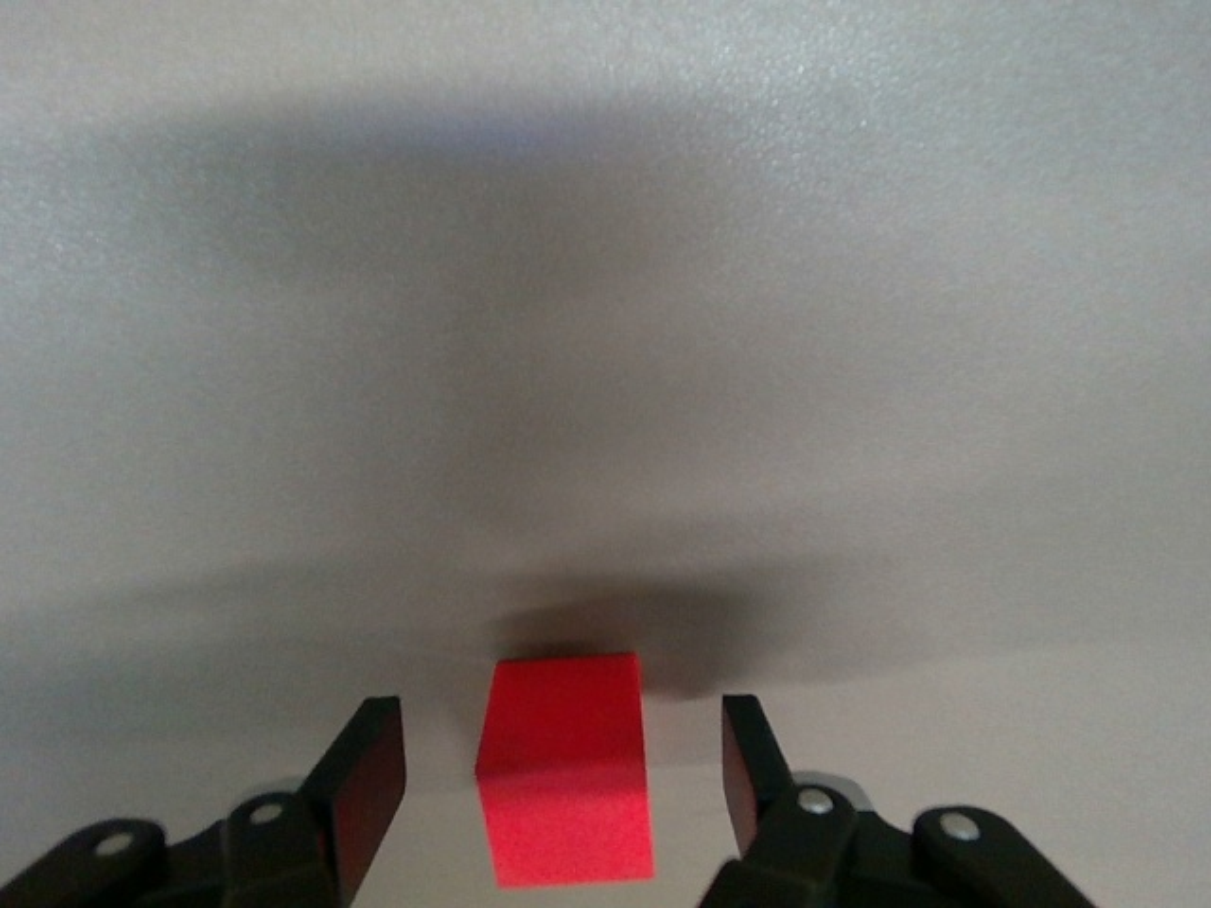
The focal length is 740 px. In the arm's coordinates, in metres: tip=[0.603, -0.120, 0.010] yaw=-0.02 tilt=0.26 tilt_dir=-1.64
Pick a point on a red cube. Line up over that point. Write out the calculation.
Red cube: pixel (562, 793)
Where the gripper would land: (561, 723)
Gap right in the picture: about 0.001 m
Gap up in the picture: about -0.004 m
Picture right, in the arm's axes = (cos(yaw), sin(yaw)) = (cos(-0.02), sin(-0.02)) = (1.000, -0.020)
Picture up, in the arm's axes = (-sin(yaw), cos(yaw)) = (0.020, 1.000)
Move = gap right * picture right + gap up * picture up = 0.001 * (1.000, -0.020) + (-0.004) * (0.020, 1.000) = (0.001, -0.004) m
Goal = tip + move = (0.603, -0.120) + (0.001, -0.004) = (0.604, -0.124) m
Length of the move = sqrt(0.001^2 + (-0.004)^2) = 0.004 m
Lined up already (within 0.02 m)? 0.004 < 0.02, so yes
